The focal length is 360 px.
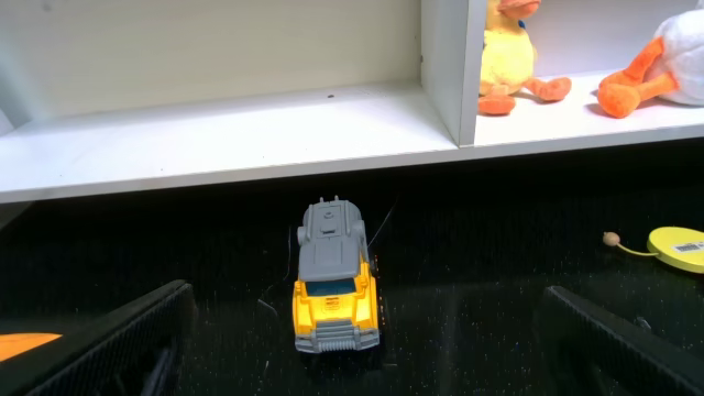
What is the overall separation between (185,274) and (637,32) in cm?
55.2

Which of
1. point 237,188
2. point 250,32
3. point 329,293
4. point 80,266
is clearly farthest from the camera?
point 237,188

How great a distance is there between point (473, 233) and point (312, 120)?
0.197 m

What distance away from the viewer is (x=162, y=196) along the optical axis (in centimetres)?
47.2

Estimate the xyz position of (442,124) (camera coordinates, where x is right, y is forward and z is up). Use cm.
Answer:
(9.1, 33.0, 6.9)

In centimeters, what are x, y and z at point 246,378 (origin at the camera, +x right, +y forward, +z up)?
(-6.7, 24.6, -12.5)

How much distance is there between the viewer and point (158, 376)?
0.086 m

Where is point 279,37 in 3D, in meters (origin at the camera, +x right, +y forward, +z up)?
(-0.077, 0.424, 0.192)

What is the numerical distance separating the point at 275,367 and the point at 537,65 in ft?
1.401

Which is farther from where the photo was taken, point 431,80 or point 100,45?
point 100,45

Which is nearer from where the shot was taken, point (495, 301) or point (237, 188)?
point (495, 301)

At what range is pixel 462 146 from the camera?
291 millimetres

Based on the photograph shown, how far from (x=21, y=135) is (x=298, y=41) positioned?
363 mm

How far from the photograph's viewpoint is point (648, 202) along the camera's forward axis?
35.6cm

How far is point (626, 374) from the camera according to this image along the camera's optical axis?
65 millimetres

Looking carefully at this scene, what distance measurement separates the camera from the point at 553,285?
284mm

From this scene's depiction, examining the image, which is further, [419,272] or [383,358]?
[419,272]

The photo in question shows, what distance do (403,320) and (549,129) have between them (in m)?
0.203

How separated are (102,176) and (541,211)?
421 millimetres

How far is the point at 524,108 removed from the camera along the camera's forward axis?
0.344m

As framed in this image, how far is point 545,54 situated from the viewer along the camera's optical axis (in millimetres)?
413

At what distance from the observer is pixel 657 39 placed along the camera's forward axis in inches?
12.12

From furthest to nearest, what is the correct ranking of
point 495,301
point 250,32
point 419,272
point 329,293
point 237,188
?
point 237,188 → point 250,32 → point 419,272 → point 495,301 → point 329,293
